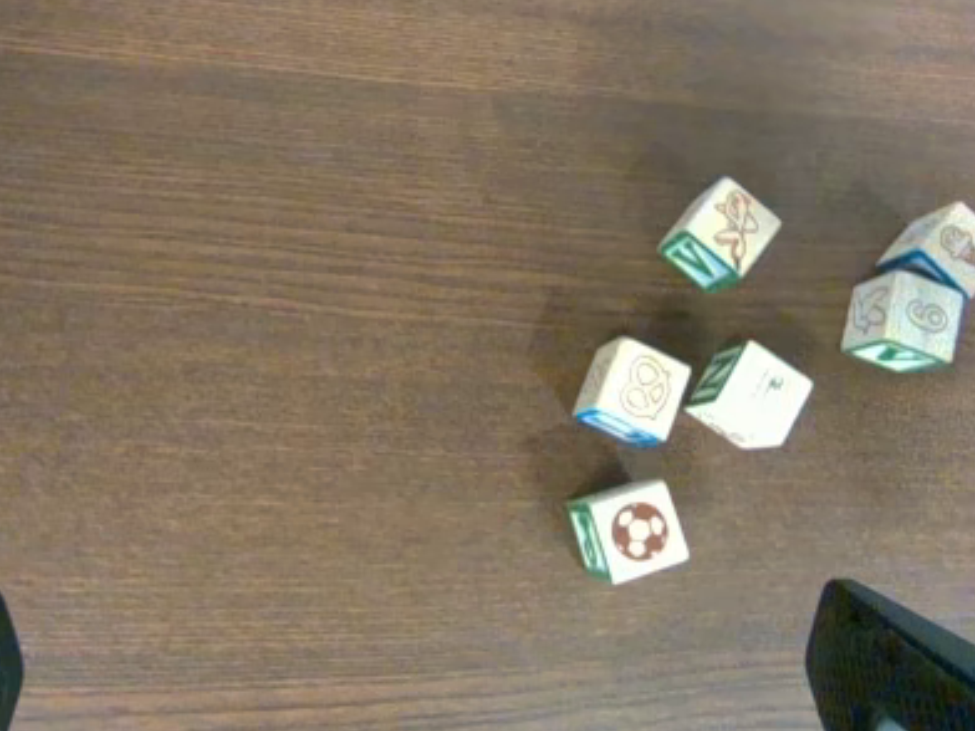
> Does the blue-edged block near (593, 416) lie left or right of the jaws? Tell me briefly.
Confirmed: right.
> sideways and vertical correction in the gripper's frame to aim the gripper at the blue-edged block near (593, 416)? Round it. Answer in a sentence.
Move 7 centimetres right and 9 centimetres down.
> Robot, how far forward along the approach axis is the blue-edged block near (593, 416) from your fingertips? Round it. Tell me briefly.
20 centimetres forward.
